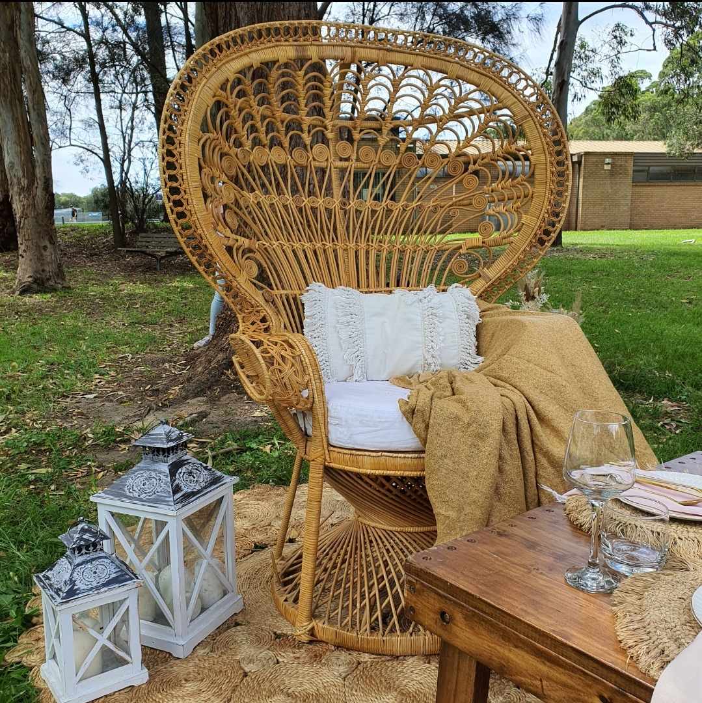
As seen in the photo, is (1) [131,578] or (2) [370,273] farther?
(2) [370,273]

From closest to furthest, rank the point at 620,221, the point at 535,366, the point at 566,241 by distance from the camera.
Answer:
1. the point at 535,366
2. the point at 566,241
3. the point at 620,221

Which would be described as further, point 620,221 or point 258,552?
point 620,221

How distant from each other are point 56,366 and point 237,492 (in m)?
2.56

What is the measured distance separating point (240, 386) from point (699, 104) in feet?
28.5

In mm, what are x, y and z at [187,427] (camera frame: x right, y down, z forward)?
(-851, 398, 3404)

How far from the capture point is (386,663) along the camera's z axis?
5.36 feet

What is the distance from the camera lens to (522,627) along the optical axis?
913 millimetres

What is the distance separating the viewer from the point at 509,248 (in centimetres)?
241

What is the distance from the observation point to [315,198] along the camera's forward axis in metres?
2.38

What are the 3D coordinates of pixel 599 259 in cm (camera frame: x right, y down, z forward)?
(320, -118, 841)

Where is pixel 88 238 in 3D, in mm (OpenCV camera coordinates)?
(-4592, -1972, 11414)

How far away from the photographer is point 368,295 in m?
2.22

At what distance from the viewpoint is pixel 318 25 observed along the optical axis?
2211mm

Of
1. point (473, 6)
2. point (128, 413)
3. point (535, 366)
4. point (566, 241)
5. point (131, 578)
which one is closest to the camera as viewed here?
point (131, 578)

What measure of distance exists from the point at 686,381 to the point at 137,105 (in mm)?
10587

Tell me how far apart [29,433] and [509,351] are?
2595mm

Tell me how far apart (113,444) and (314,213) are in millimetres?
1630

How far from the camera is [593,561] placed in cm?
102

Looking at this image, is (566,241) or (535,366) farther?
(566,241)

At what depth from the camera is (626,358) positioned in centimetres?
432

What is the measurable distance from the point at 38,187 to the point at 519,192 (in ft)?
21.6

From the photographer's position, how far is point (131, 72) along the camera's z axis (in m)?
10.1
